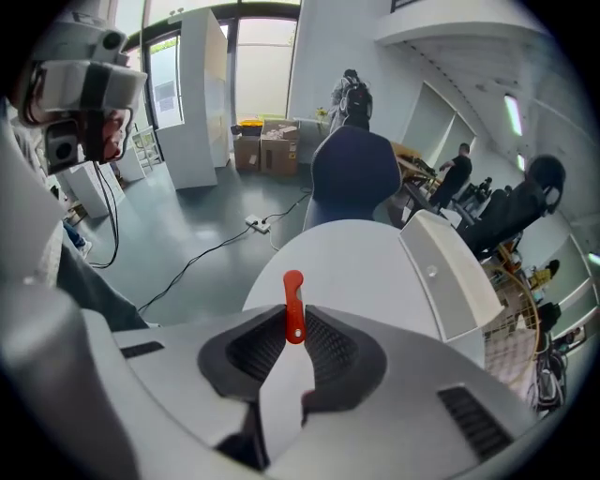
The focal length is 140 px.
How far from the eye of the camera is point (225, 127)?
62.60 inches

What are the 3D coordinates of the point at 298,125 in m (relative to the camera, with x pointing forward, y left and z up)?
(1.613, 0.003, 1.522)

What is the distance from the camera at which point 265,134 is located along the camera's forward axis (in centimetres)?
171.0

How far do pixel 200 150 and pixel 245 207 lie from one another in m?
0.842

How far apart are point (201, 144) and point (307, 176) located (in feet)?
4.619

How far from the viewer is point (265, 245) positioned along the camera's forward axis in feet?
3.468

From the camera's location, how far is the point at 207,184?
148.2cm

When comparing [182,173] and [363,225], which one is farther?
[182,173]

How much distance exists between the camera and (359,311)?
0.594 feet

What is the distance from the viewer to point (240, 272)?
88.6 cm

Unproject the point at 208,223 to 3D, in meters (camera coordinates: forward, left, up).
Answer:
(1.115, 0.792, 0.124)

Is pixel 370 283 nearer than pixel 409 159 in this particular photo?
Yes

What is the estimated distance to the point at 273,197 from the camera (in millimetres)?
1496

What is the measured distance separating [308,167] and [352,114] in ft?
3.563

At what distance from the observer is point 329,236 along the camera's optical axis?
275 mm

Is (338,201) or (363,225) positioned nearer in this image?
(363,225)

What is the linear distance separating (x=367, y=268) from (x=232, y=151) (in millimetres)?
2819

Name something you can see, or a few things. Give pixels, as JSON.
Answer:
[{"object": "red handle", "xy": [294, 306]}]
